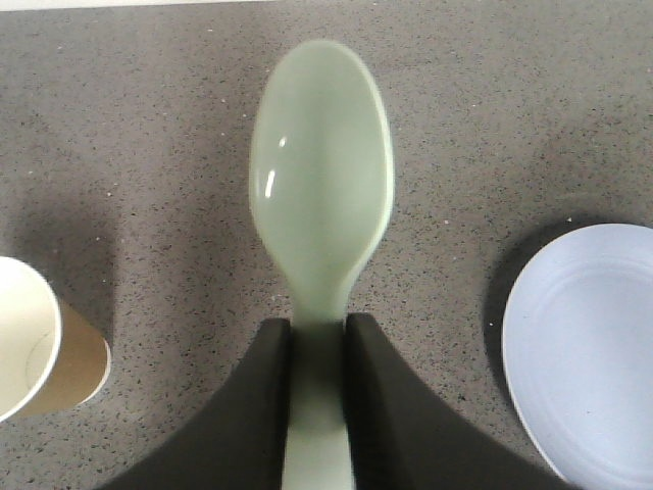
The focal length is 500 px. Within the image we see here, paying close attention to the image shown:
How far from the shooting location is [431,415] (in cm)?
7.6

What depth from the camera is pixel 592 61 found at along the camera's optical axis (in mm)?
521

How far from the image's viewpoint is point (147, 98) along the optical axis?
0.471 m

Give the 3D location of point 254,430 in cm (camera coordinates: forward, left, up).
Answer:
(7.3, 0.9, -3.0)

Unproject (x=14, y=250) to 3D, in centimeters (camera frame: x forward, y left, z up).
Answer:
(41.0, 24.3, -2.3)

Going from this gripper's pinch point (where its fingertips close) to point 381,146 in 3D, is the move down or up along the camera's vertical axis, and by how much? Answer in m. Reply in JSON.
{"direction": "up", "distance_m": 0.049}

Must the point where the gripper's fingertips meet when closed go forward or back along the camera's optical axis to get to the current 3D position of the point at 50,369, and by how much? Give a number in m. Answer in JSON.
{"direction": "forward", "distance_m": 0.142}

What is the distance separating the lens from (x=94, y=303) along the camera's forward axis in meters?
0.396

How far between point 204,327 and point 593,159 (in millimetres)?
381

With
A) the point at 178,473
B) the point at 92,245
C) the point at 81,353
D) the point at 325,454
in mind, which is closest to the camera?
the point at 178,473

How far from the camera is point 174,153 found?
44.9 cm

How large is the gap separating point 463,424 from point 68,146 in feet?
1.485

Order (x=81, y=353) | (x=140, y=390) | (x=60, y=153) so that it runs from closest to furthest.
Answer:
(x=81, y=353) < (x=140, y=390) < (x=60, y=153)

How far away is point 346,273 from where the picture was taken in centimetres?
12.1

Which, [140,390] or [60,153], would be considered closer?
[140,390]

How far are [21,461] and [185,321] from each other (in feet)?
0.467

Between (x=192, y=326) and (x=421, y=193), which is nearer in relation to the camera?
(x=192, y=326)

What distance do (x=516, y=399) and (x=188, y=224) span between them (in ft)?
0.934

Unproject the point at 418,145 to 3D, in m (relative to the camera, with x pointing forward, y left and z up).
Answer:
(0.467, -0.095, 0.071)

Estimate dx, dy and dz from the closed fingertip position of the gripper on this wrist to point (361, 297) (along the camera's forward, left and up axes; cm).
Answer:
(28.6, -3.6, -3.1)

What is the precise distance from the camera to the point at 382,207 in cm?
12.3

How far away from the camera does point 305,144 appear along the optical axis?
12.4 centimetres

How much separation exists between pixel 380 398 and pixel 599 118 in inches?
19.91

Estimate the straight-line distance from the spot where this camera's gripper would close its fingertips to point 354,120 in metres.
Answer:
0.056

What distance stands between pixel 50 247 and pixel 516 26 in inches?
19.46

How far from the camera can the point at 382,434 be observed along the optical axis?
0.073m

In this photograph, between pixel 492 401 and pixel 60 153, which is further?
pixel 60 153
